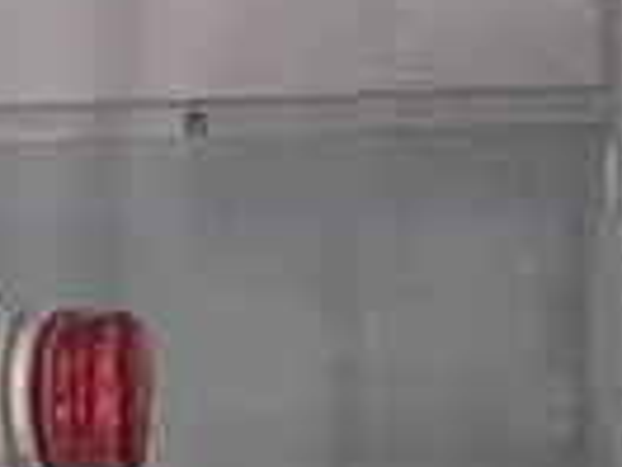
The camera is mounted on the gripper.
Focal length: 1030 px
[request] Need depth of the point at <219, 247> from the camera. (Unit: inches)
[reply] approx. 15.1 in
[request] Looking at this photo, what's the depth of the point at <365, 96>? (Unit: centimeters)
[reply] approx. 37.8 cm
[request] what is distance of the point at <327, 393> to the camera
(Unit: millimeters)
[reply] approx. 381 mm
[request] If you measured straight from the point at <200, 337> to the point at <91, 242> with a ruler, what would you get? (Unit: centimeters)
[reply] approx. 5.4 cm
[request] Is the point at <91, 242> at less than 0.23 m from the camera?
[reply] no
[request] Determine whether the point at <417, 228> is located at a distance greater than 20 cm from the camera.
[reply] yes
